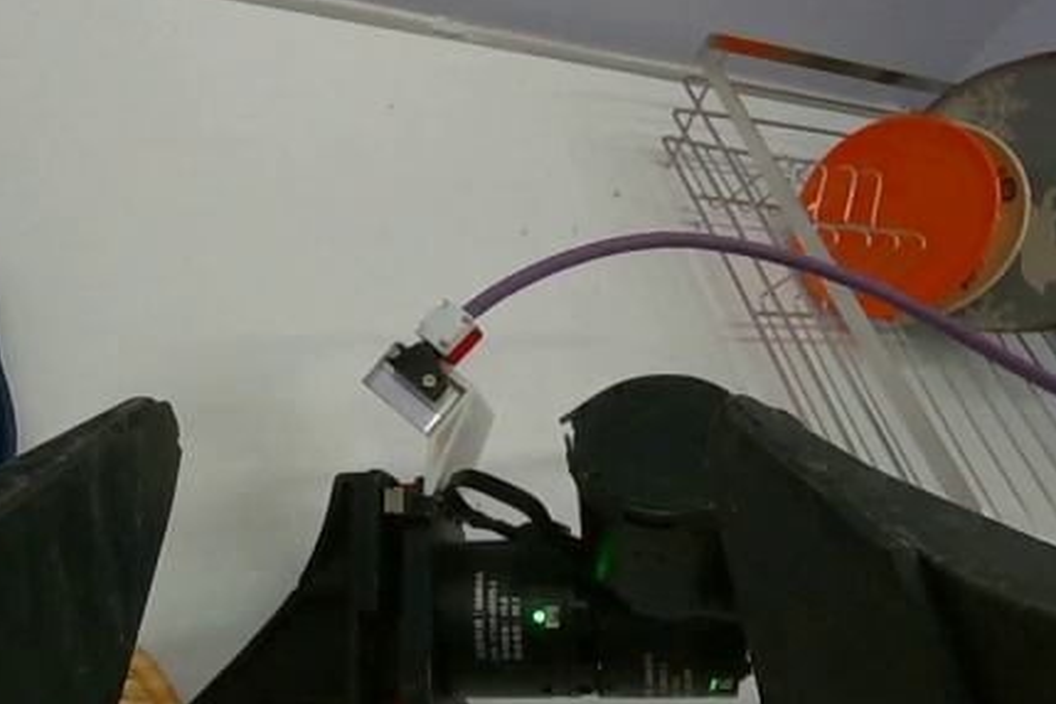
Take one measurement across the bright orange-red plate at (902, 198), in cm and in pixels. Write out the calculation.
Real span ≈ 14.0 cm
Edge pixels: (824, 159), (994, 238)
Span in pixels = √((994 - 824)² + (238 - 159)²) = 187 px
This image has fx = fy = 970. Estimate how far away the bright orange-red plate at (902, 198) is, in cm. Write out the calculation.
Distance from the camera = focal length × real span / span in pixels = 970 × 14.0 / 187 = 72.6 cm
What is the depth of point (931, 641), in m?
0.079
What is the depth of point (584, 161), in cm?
71.6
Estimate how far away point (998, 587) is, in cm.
7.4
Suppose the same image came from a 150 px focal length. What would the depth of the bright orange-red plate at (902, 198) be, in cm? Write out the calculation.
Distance from the camera = focal length × real span / span in pixels = 150 × 14.0 / 187 = 11.2 cm
